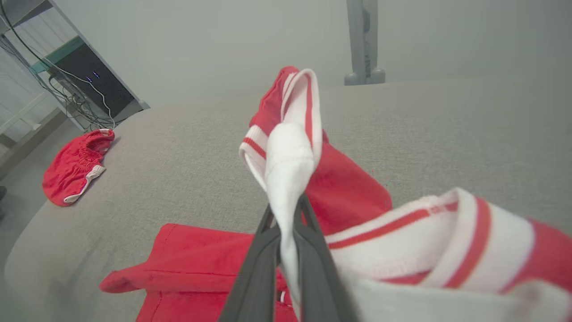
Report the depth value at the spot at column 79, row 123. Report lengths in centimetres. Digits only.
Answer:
138.3
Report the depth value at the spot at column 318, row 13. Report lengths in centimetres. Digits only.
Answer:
52.9
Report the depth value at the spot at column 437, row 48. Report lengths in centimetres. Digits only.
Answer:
51.9
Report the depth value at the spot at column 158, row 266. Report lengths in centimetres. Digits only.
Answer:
20.3
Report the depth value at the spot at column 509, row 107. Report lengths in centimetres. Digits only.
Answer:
25.5
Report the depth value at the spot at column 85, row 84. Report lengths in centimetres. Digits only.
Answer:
117.7
